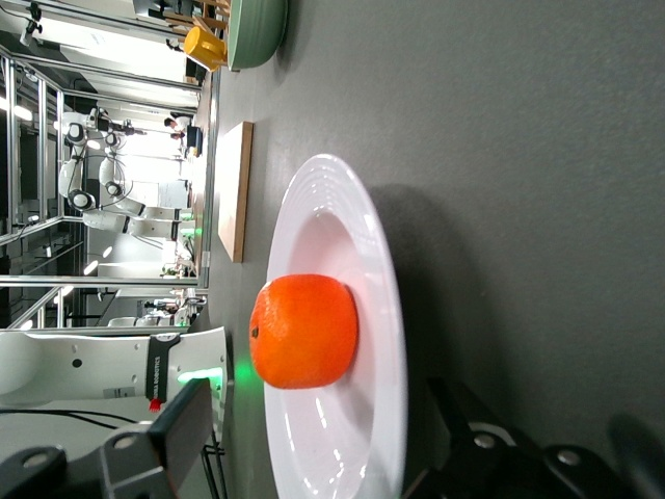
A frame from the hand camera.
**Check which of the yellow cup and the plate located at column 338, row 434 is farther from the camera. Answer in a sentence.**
It would be the yellow cup.

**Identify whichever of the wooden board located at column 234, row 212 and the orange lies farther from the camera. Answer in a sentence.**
The wooden board is deeper.

